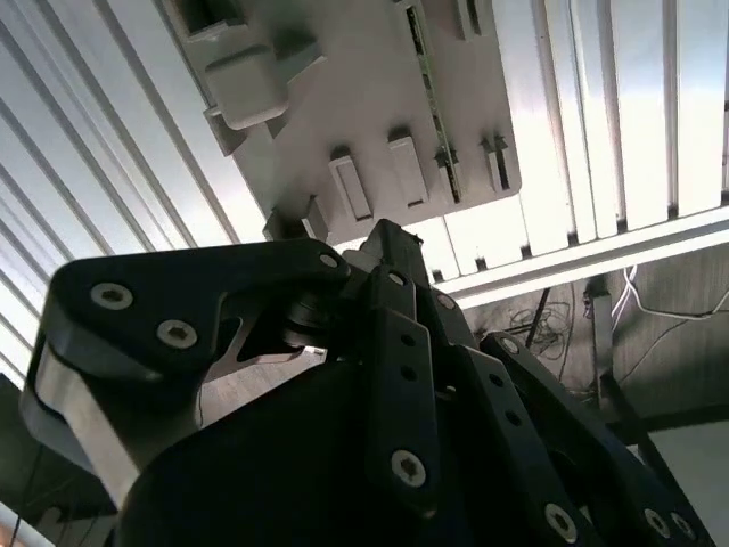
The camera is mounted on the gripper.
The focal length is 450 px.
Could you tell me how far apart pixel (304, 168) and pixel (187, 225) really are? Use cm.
about 12.2 centimeters
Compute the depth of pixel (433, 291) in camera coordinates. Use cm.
about 13.6 centimeters
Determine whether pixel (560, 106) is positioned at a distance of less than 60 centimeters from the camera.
yes
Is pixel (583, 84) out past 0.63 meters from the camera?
no
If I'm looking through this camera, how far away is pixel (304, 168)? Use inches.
about 14.0 inches
